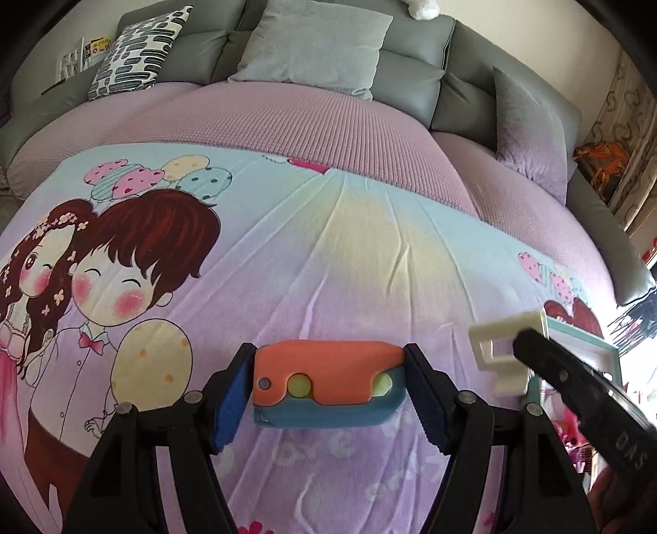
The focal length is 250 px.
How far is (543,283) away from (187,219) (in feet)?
1.40

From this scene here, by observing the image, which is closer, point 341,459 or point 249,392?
point 249,392

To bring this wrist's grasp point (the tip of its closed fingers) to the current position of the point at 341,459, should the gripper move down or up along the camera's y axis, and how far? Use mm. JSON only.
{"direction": "down", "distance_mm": 66}

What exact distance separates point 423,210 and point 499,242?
122mm

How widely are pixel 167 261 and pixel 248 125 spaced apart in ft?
0.96

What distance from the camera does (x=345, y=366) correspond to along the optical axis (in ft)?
0.34

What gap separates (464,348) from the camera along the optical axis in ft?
0.58

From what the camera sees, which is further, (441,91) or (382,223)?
(441,91)

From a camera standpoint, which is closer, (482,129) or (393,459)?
(393,459)

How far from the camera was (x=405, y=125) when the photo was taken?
49.8 centimetres

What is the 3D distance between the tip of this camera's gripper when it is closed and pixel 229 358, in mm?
59

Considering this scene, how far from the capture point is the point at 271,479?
10.5 centimetres

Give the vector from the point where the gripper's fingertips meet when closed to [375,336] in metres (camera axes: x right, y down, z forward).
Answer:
(0.032, 0.001, 0.036)

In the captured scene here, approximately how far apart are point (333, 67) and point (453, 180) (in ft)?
1.48

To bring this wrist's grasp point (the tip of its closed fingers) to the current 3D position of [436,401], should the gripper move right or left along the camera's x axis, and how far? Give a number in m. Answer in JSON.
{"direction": "right", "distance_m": 0.037}

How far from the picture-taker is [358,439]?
0.13 m

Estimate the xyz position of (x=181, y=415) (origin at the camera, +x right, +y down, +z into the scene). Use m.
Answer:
(-0.046, 0.042, 0.062)

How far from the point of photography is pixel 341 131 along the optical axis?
0.37 m

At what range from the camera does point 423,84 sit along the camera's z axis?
1.946 ft

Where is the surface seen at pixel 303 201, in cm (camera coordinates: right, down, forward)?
(-2.2, -7.6, 22.7)

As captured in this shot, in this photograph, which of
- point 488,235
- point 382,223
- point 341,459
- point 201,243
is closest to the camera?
point 341,459

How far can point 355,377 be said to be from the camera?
0.329 feet

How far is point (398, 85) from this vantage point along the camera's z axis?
589 mm

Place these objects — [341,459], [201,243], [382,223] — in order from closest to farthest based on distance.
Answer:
[341,459] → [201,243] → [382,223]

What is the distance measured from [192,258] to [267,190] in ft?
0.34

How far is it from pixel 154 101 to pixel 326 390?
76.4 cm

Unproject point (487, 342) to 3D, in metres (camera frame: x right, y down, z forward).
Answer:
(0.101, 0.037, 0.133)
